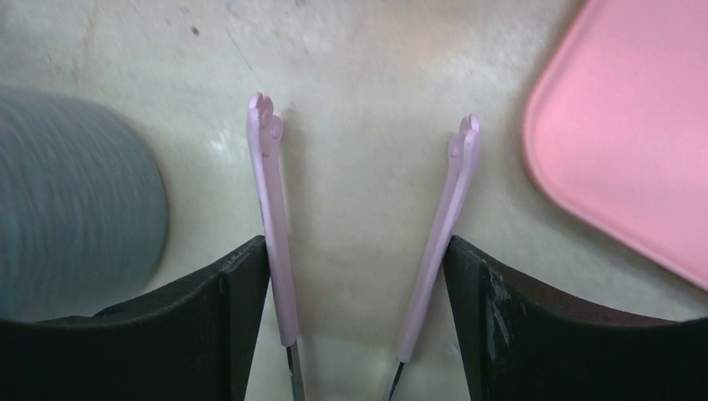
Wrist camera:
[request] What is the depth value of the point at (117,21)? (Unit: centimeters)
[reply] About 15.9 centimeters.
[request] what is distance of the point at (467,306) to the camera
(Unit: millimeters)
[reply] About 120 millimeters.
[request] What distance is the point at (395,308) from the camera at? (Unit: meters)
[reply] About 0.158 meters.
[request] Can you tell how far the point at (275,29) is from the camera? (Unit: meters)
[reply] About 0.155 meters.
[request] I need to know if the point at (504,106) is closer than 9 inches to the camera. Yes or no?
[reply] Yes.
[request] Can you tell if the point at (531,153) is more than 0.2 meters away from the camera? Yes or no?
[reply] No.
